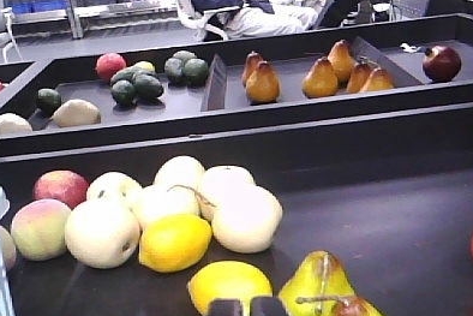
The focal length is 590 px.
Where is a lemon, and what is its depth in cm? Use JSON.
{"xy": [175, 240], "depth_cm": 66.0}
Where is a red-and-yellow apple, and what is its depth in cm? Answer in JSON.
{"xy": [66, 186], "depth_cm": 80.6}
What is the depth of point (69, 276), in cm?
70.2
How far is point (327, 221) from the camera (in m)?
0.763
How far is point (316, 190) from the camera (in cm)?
85.8
